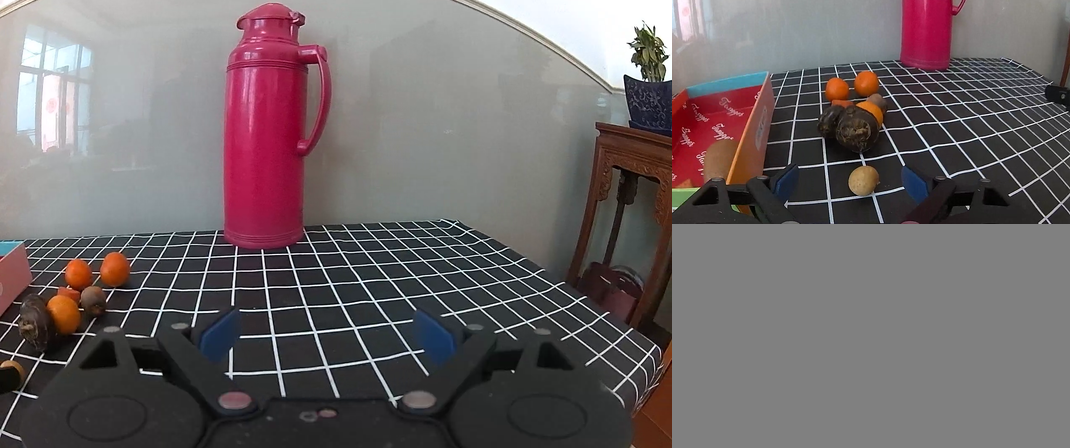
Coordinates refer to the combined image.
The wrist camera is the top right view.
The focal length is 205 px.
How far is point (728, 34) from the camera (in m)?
0.438
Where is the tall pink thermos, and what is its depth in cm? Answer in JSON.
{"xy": [926, 0], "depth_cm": 38.9}
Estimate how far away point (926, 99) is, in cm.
32.6
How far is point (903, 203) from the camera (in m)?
0.162
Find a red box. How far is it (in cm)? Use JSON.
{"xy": [696, 120], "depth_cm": 28.7}
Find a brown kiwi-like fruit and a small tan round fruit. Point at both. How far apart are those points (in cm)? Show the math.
Brown kiwi-like fruit: at (719, 160), depth ≈ 14.6 cm
Small tan round fruit: at (863, 180), depth ≈ 16.2 cm
Offset in the image plane ≈ 12.3 cm
Depth offset = 16.2 - 14.6 = 1.6 cm
Distance = sqrt(offset in the image plane^2 + depth offset^2) = sqrt(12.3^2 + 1.6^2) = 12.4 cm
